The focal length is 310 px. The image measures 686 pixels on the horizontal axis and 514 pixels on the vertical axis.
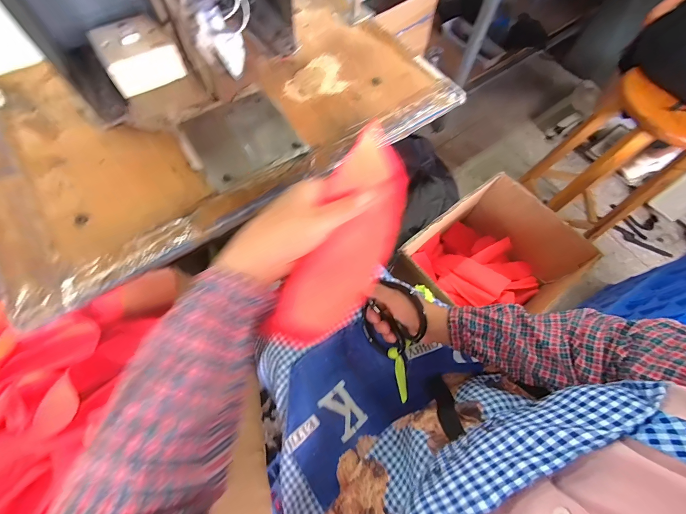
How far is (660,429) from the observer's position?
185 millimetres

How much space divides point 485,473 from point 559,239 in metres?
0.754

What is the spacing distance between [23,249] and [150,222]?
126 mm

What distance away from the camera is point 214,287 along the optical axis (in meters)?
0.224

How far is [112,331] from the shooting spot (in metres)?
0.445

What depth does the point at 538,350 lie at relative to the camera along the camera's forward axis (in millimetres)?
356

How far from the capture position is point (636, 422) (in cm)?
19.2

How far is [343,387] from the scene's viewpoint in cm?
43.8

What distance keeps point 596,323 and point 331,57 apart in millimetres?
505

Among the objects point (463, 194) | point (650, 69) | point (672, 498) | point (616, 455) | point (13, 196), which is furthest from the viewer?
point (463, 194)

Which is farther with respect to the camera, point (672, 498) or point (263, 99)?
point (263, 99)

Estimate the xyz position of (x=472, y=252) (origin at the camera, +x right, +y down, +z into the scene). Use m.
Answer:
(0.430, -0.015, 1.032)

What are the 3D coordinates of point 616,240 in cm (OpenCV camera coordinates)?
(108.3, -6.5, 122.4)

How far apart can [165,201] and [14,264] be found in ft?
0.512

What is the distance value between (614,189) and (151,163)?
5.630 ft

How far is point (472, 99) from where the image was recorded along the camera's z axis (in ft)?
4.775

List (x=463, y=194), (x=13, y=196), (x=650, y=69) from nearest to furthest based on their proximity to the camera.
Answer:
(x=13, y=196) < (x=650, y=69) < (x=463, y=194)

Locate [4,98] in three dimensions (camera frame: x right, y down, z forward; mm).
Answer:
(-452, -211, 412)

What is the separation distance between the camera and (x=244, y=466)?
38.8 cm

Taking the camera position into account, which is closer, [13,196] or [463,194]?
[13,196]

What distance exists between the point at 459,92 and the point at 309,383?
469 millimetres

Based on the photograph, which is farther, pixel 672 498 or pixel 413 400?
pixel 413 400

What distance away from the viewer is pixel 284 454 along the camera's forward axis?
41.3 cm
